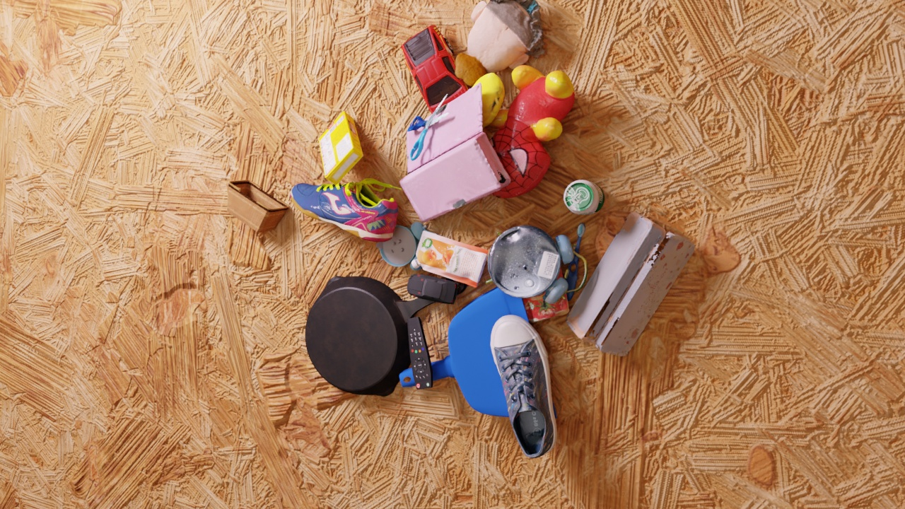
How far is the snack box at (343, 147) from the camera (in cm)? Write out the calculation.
Edge pixels: (340, 112), (339, 181)
True span ≈ 12.3 cm
Span in the image = √((340 − 339)² + (181 − 112)²) = 69 px
Focal length ≈ 650 px
Distance from the camera = focal length × true span / span in the image = 650 × 12.3 / 69 = 115.9 cm
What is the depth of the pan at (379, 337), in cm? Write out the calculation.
Edge pixels: (313, 303), (453, 302)
True span ≈ 25.7 cm
Span in the image = √((453 − 313)² + (303 − 302)²) = 140 px
Distance from the camera = focal length × true span / span in the image = 650 × 25.7 / 140 = 119.3 cm
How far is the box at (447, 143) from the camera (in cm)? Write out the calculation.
Edge pixels: (400, 184), (492, 145)
True span ≈ 16.5 cm
Span in the image = √((492 − 400)² + (184 − 145)²) = 100 px
Distance from the camera = focal length × true span / span in the image = 650 × 16.5 / 100 = 107.2 cm
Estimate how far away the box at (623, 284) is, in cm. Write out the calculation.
Edge pixels: (670, 232), (596, 346)
True span ≈ 21.6 cm
Span in the image = √((670 − 596)² + (346 − 232)²) = 136 px
Distance from the camera = focal length × true span / span in the image = 650 × 21.6 / 136 = 103.2 cm
